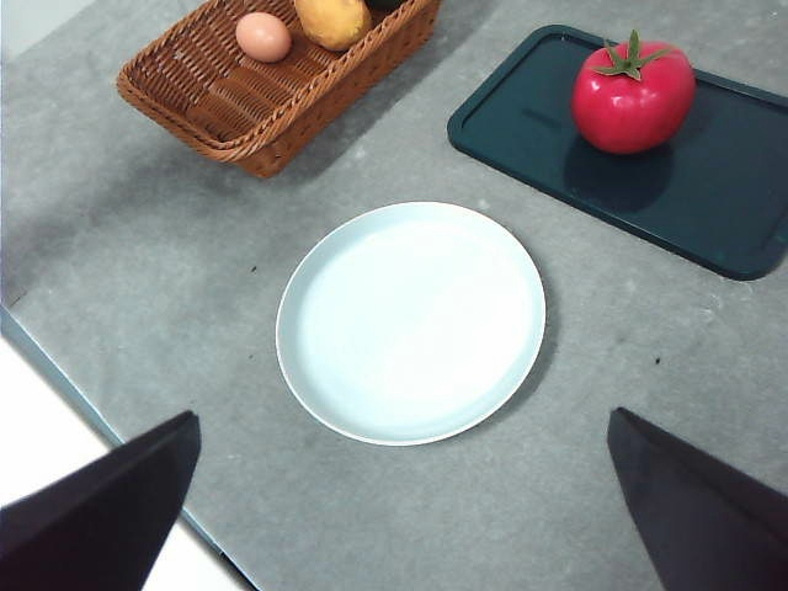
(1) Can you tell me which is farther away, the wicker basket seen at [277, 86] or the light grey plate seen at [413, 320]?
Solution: the wicker basket
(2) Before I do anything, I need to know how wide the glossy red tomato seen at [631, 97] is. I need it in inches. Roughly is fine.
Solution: approx. 3 inches
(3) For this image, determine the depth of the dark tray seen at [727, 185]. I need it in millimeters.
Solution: approx. 396 millimeters
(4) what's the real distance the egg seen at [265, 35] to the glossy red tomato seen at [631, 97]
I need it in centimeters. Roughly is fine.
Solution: approx. 33 centimeters
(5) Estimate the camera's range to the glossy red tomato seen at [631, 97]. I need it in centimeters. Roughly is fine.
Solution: approx. 37 centimeters
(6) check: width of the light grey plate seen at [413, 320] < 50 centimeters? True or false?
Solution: true
